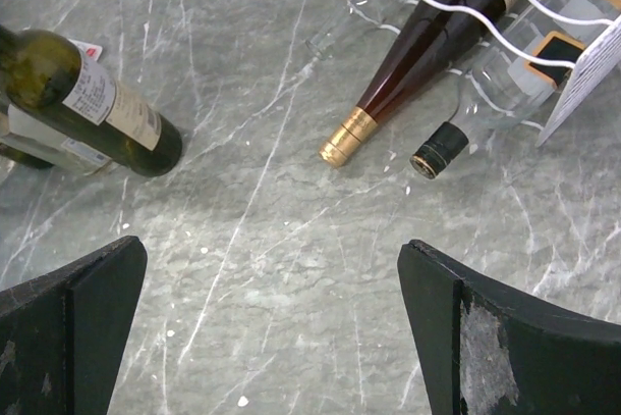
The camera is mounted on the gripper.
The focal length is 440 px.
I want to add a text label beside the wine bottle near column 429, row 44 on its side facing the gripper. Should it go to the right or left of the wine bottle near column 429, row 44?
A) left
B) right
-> A)
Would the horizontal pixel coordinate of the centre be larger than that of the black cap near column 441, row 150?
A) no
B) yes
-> A)
